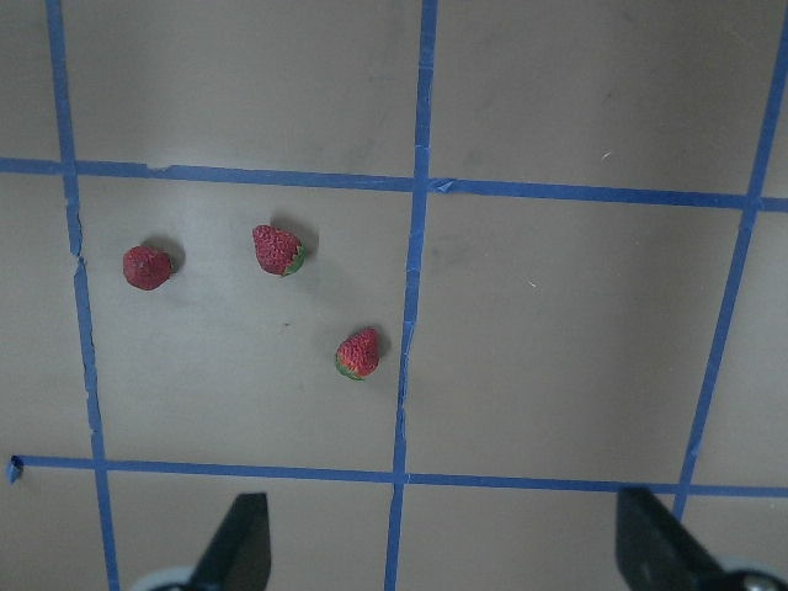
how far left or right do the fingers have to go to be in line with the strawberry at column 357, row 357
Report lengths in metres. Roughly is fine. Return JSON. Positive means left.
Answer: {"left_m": 0.04}
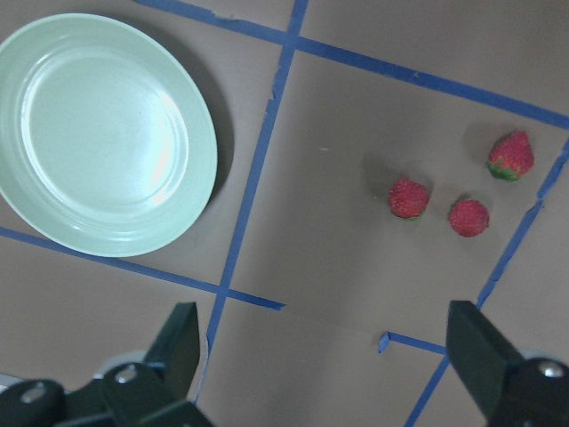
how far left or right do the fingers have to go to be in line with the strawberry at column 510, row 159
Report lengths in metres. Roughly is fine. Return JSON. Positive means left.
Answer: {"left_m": -0.15}
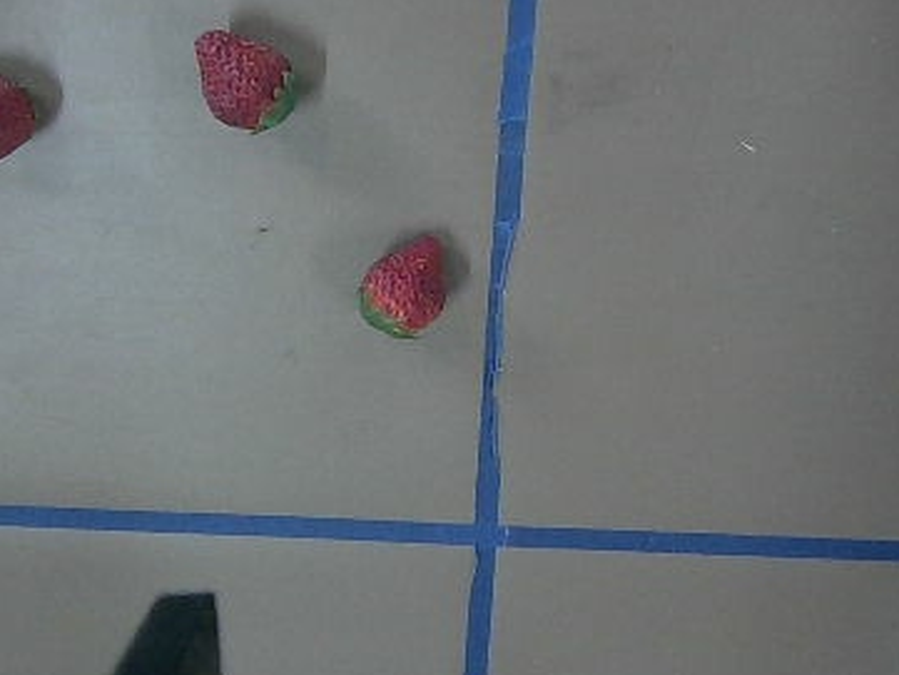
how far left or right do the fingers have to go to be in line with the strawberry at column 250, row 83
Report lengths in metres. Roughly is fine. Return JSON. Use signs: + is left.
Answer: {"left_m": 0.09}
